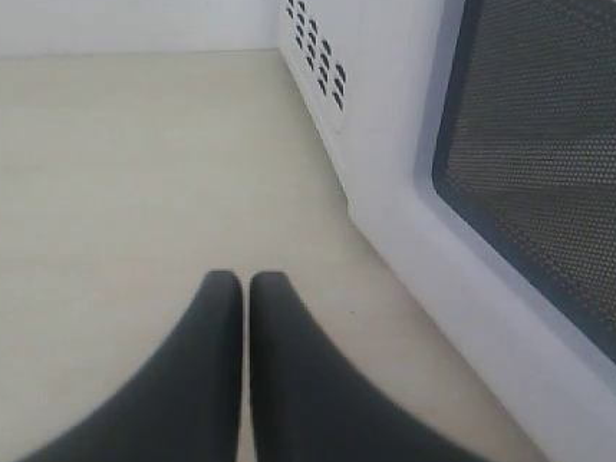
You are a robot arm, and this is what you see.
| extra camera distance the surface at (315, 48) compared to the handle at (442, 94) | Not in view |
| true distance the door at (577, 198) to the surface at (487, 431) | 129 mm |
